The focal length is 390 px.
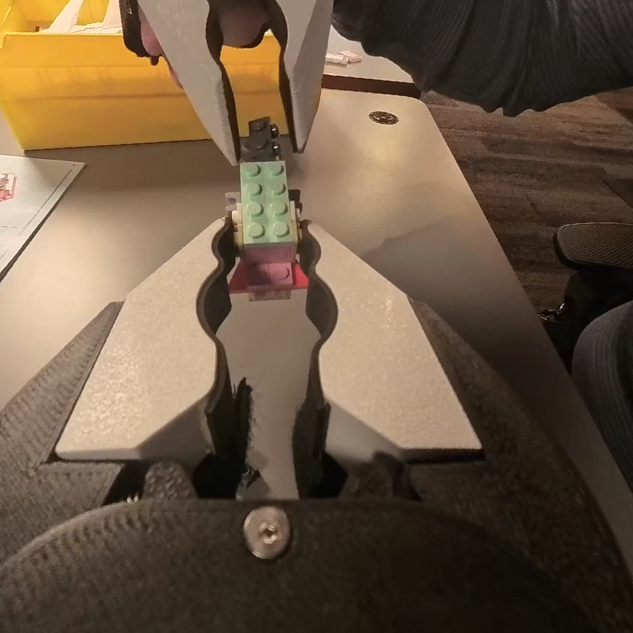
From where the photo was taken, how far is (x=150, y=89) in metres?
0.305

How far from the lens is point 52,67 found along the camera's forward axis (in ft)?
0.863

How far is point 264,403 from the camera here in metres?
0.213

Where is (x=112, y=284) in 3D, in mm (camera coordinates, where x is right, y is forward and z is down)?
(-134, 242, -22)

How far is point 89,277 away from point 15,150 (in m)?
0.192

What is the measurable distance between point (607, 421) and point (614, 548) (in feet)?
0.924

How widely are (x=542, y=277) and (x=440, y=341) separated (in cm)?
146.6

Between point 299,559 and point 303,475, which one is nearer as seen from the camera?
point 299,559

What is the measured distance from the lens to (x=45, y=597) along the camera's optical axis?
0.046 m

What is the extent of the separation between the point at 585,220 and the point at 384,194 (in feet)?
5.379

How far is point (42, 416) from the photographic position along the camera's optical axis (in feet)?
0.217

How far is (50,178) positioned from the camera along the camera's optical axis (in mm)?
296

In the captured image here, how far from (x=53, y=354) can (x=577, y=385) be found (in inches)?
14.33

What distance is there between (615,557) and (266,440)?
15.7cm

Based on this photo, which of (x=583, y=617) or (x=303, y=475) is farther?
(x=303, y=475)

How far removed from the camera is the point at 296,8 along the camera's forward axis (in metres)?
0.114

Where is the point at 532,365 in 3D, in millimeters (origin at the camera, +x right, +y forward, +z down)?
(127, 259, 25)

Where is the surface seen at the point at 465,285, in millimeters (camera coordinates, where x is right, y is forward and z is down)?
(103, 294, -26)

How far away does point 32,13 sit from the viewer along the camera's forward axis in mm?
359

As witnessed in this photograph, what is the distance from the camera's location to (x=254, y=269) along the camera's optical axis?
13.3 centimetres
